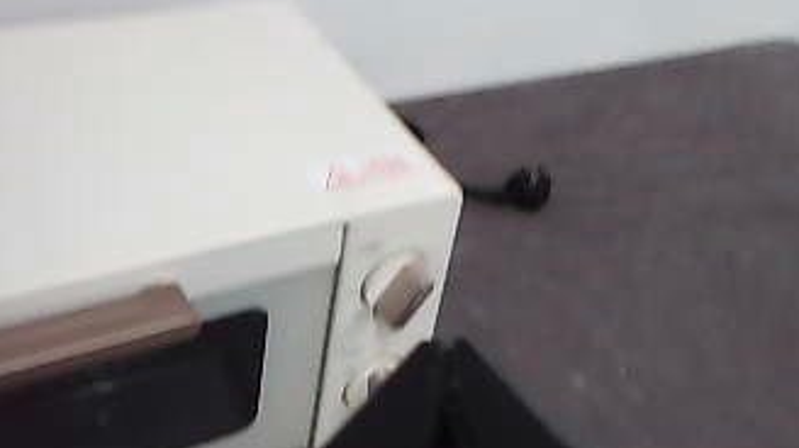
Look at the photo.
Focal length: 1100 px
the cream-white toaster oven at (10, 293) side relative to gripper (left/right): left
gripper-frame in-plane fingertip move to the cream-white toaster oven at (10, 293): 6.6in left, then 5.1in down
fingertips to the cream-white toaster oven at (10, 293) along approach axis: 11.0in
